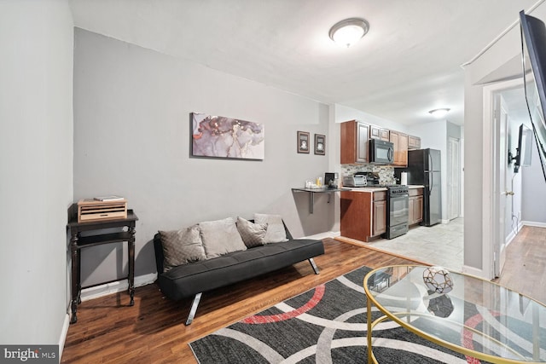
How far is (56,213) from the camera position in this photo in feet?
4.79

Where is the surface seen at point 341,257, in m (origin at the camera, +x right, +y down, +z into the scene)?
(0.98, 1.07, 3.22)

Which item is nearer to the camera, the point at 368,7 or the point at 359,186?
the point at 368,7

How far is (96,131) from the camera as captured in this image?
7.07 feet

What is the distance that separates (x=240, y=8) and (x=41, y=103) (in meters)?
1.54

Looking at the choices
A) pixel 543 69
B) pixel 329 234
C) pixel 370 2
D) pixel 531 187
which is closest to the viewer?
pixel 543 69

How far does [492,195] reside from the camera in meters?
2.49

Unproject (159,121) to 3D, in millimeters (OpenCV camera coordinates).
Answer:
(-1242, -665, 2475)

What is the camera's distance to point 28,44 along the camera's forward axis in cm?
100

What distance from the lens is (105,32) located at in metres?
2.17

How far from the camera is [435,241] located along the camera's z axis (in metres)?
4.02

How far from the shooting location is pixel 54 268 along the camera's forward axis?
4.52ft

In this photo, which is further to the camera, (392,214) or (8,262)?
(392,214)

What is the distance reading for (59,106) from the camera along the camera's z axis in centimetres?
154

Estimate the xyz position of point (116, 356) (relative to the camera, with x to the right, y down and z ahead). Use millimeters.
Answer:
(-1012, 1131, 1456)

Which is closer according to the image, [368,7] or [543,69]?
[543,69]

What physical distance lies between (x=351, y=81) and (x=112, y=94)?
2.98m

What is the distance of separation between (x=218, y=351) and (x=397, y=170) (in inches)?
220

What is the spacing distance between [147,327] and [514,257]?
15.5ft

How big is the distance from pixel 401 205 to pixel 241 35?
4.09 meters

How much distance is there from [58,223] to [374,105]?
15.8ft

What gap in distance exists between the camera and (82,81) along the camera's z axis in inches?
82.5

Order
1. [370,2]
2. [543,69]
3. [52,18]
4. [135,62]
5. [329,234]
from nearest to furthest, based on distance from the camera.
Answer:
[543,69] < [52,18] < [370,2] < [135,62] < [329,234]
